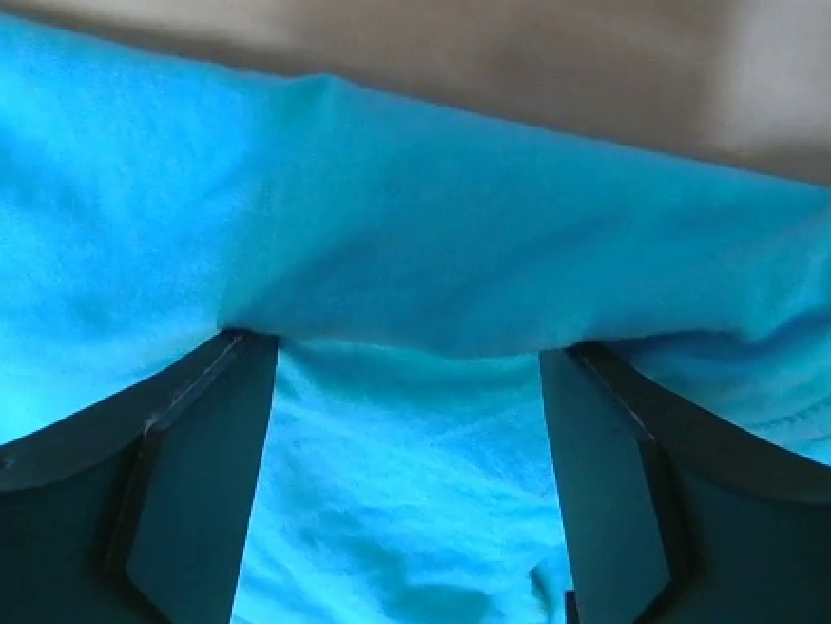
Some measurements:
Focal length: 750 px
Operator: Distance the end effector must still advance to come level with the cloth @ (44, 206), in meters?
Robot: Along the tool axis, the cloth @ (44, 206) sits beyond the tool tip by 0.014 meters.
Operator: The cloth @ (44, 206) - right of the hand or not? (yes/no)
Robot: No
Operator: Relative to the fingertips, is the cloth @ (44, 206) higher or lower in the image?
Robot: The cloth @ (44, 206) is higher in the image.
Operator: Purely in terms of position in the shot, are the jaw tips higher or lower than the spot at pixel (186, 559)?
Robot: The jaw tips are higher in the shot.
